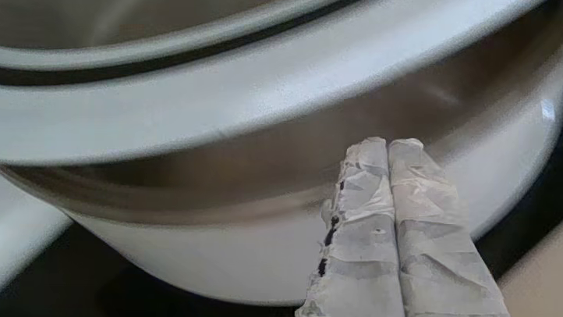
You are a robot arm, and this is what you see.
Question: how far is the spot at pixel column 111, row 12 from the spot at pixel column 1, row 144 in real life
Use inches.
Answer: 9.4 in

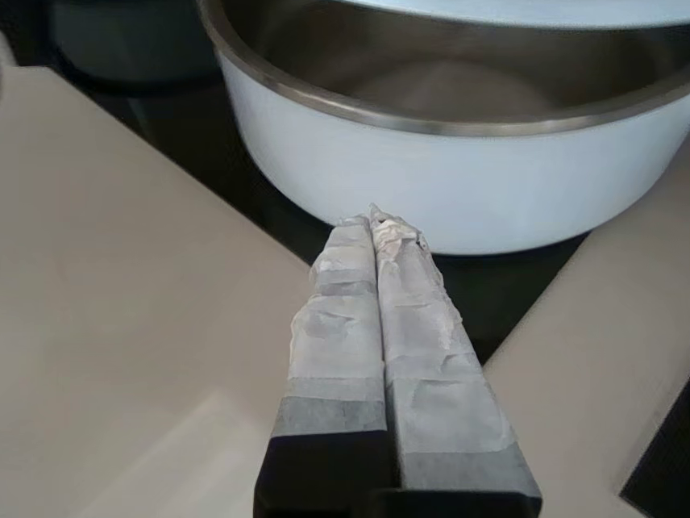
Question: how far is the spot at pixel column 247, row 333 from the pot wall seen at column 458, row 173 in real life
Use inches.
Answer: 5.7 in

